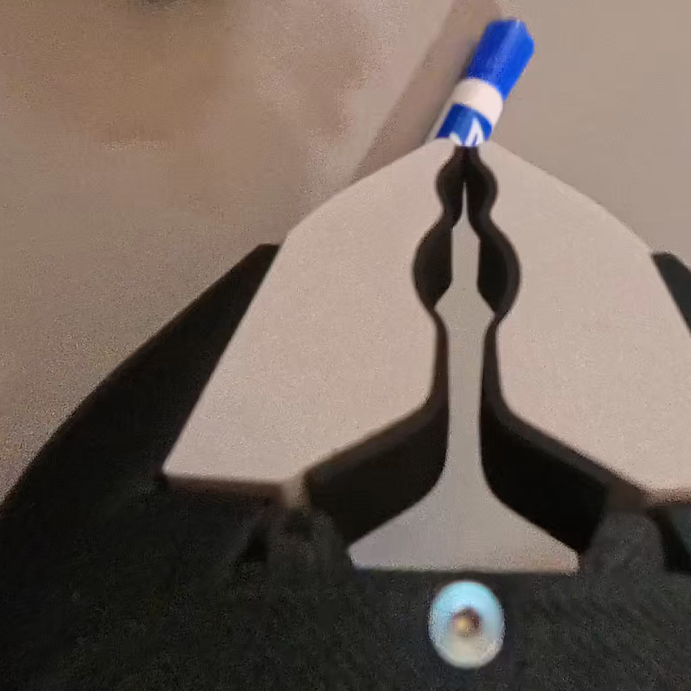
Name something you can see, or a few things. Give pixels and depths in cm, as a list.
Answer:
- blue-capped marker [495,74]: 17.7 cm

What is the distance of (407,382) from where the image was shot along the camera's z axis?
0.258 ft

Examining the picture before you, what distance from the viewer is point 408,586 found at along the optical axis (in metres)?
0.059

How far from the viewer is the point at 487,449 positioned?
0.265 feet

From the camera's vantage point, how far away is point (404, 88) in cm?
19.0
